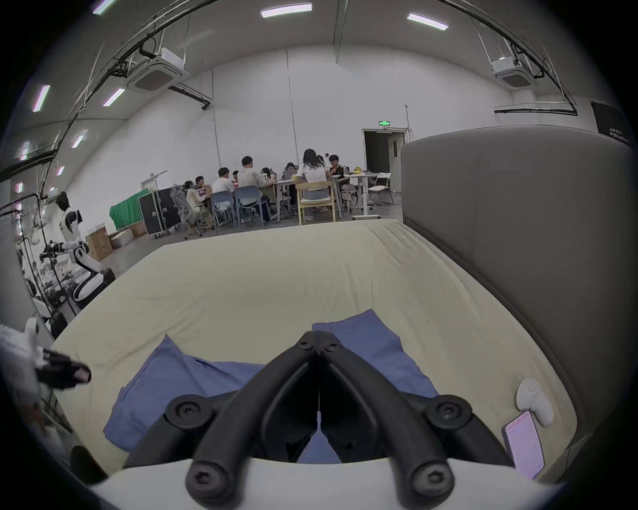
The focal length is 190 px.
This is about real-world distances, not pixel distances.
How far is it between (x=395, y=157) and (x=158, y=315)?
719.3 centimetres

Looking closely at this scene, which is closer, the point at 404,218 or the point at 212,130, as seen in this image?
the point at 404,218

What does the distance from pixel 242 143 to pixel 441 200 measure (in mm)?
6190

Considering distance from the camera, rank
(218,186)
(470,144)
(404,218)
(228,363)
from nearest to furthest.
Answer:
(228,363) < (470,144) < (404,218) < (218,186)

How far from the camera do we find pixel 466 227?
0.551 m

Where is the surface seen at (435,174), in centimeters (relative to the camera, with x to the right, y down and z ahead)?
(52.4, -36.5, 69.6)

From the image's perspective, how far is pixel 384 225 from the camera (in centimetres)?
110.9

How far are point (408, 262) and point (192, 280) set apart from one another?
91.2 cm

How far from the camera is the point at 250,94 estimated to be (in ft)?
14.090

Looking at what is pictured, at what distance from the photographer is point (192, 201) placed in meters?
3.294

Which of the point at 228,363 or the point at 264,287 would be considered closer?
the point at 228,363

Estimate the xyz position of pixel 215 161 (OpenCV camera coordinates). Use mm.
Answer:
(-3444, -3115, 5206)

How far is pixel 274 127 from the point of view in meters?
4.853

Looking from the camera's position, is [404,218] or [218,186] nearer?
[404,218]

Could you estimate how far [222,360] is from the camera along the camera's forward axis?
357mm

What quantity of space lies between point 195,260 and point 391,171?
696.6 centimetres

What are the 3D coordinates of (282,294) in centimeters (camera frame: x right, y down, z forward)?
(-11.3, 12.4, 58.5)

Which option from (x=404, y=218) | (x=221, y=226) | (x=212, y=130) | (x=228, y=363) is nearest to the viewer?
(x=228, y=363)

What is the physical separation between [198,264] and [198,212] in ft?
10.552

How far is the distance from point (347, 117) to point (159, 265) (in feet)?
19.828

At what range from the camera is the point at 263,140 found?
16.480 feet

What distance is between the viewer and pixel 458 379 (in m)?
0.249

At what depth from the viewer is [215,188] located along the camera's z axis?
3.038 metres
